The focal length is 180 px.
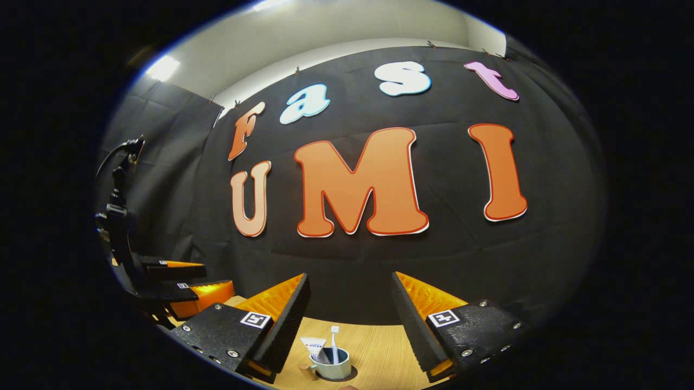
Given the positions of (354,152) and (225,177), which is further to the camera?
(225,177)

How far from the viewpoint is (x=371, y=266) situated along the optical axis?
41.4cm

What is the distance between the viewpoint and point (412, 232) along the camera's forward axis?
37.4 centimetres

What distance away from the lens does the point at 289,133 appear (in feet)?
1.69

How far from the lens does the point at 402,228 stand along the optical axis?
382 mm

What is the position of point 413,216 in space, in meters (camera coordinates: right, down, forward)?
(0.150, 0.012, 0.372)

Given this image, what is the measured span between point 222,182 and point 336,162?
597mm

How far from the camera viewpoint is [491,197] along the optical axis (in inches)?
11.93

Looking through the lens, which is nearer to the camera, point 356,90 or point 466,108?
point 466,108

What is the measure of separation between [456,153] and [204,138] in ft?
3.90

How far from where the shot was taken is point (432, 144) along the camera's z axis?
354mm

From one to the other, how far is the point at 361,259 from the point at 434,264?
0.18m

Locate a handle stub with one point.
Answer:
(306,370)

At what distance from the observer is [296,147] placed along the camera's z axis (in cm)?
49.9

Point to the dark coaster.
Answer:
(347, 375)

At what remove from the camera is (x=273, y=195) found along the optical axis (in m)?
0.53

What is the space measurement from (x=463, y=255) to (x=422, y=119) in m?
0.38

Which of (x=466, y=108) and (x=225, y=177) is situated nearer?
(x=466, y=108)

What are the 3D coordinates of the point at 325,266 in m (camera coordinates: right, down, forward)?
(-0.053, 0.167, 0.460)

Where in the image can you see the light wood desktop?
(374,352)
